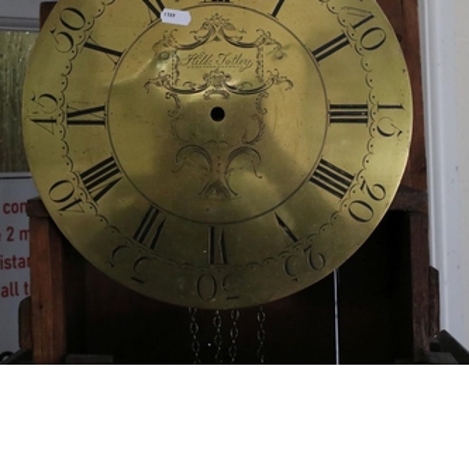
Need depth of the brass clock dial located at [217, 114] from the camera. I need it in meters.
approx. 0.885 meters
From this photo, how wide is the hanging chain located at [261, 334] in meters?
approx. 0.006 meters
